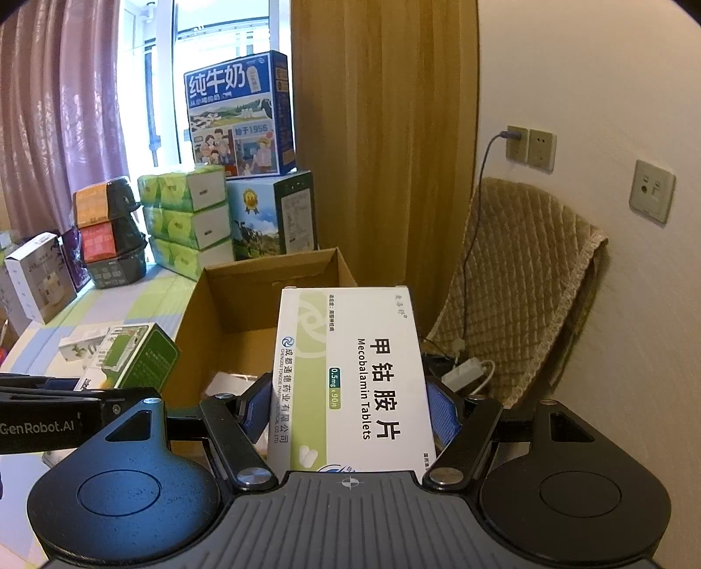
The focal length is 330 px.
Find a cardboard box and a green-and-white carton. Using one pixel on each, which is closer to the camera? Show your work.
Cardboard box: at (239, 111), depth ≈ 57.9 cm
Green-and-white carton: at (349, 405), depth ≈ 12.6 cm
Compare the depths: 12.6 < 57.9
Closer: green-and-white carton
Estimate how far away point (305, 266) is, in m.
0.498
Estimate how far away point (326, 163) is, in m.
0.764
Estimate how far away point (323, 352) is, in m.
0.141
